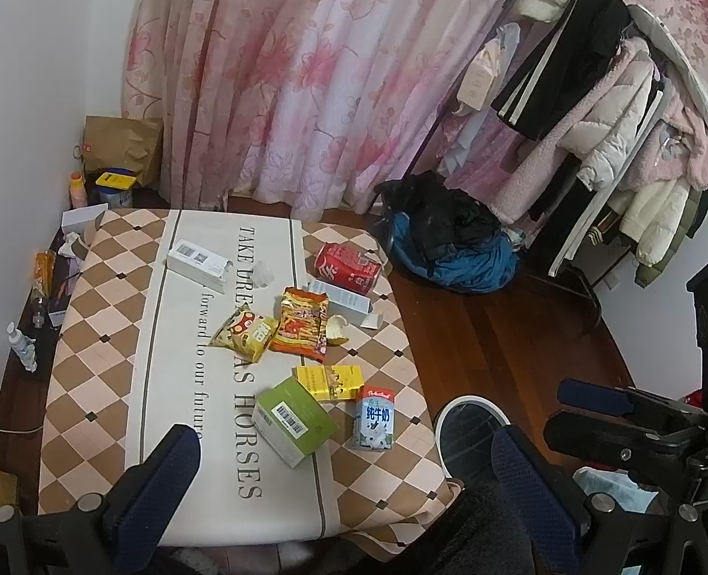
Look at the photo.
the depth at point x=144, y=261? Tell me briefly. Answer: Its depth is about 20.4 in.
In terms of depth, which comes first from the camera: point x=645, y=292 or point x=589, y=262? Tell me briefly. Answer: Point x=645, y=292 is closer to the camera.
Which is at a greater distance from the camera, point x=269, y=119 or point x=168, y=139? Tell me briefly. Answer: point x=269, y=119
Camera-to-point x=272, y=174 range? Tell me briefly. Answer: Its depth is about 51.5 in.
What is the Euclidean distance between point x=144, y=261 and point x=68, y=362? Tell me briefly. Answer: Looks like 8.5 in.
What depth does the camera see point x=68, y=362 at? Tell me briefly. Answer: The depth is 14.3 in.
